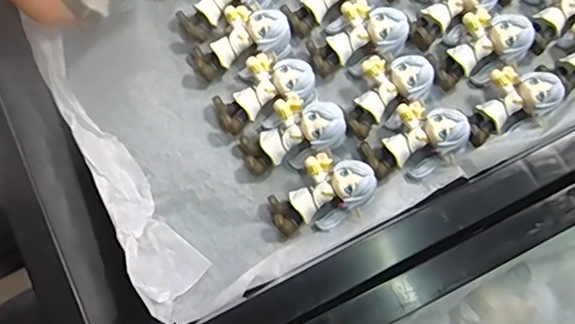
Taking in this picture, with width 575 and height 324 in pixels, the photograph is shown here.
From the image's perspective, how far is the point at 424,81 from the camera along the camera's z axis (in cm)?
29.7

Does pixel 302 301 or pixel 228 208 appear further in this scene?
pixel 228 208

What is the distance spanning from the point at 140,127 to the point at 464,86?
207 millimetres

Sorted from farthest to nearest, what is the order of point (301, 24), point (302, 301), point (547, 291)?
1. point (301, 24)
2. point (547, 291)
3. point (302, 301)

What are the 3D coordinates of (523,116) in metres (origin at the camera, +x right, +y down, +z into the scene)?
(0.143, -0.027, 0.302)

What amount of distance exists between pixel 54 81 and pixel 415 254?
0.216 metres

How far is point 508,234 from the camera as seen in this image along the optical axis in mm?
215

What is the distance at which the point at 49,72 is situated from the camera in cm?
28.1

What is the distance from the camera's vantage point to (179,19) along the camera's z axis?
32.7 cm

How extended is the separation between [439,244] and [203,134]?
159 mm

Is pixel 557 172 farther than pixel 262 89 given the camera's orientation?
No

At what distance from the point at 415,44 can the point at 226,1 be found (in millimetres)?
123

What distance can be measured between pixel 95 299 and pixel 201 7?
186 mm

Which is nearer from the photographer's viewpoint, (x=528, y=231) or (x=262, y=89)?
(x=528, y=231)

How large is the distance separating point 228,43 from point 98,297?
0.167 meters

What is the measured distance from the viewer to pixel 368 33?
30.6 cm

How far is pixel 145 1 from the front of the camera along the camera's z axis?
1.087 ft

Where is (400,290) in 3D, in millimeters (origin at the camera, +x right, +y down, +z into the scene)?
(48, 54, 211)

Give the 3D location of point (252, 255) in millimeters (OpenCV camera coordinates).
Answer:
(-21, 55, 293)

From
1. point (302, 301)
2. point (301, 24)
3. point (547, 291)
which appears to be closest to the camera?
point (302, 301)

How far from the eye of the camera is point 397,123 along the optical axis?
311 millimetres

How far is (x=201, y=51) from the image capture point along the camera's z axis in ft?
1.072

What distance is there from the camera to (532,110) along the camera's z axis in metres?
0.296
